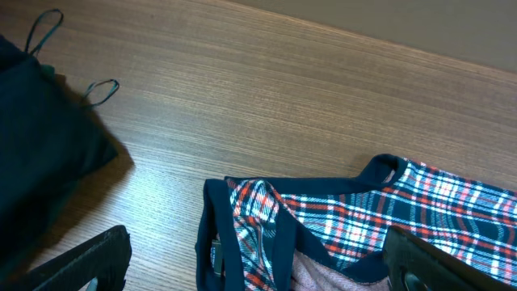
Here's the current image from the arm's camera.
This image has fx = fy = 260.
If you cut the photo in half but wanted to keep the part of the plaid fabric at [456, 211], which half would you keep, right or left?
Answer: right
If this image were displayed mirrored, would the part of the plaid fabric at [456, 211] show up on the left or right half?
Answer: left
